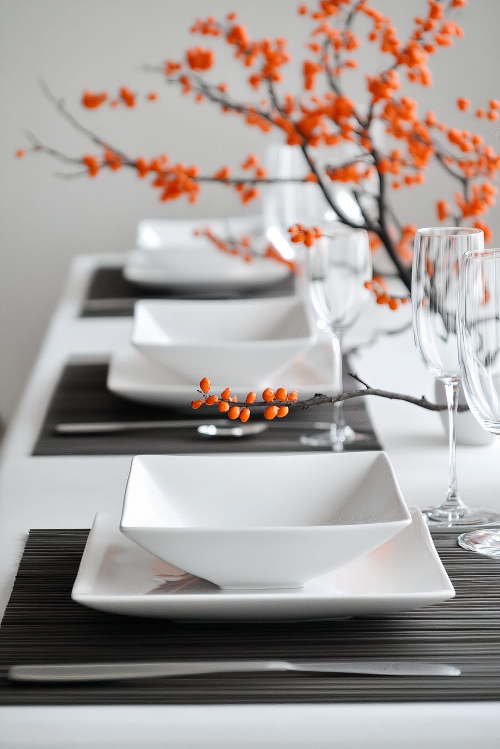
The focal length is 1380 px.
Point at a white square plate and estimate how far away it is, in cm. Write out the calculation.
Pixel: (204, 600)
Edges: (75, 582), (450, 582)
Span in pixels = 450 - 75 = 375 px
Physical span: about 21.7 cm
Depth = focal length * physical span / span in pixels = 1380 * 21.7 / 375 = 79.9 cm
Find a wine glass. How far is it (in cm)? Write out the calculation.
Pixel: (336, 306)
Edges: (334, 448), (339, 223)
Span in pixels = sqrt((339 - 334)^2 + (448 - 223)^2) = 225 px
Physical span: about 18.5 cm
Depth = focal length * physical span / span in pixels = 1380 * 18.5 / 225 = 113.5 cm
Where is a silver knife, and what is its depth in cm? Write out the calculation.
Pixel: (229, 668)
Edges: (8, 672), (454, 668)
Span in pixels = sqrt((454 - 8)^2 + (672 - 668)^2) = 446 px
Physical span: about 24.1 cm
Depth = focal length * physical span / span in pixels = 1380 * 24.1 / 446 = 74.6 cm
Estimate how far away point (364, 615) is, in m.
0.794
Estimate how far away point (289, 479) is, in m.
0.893
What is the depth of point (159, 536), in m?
0.765
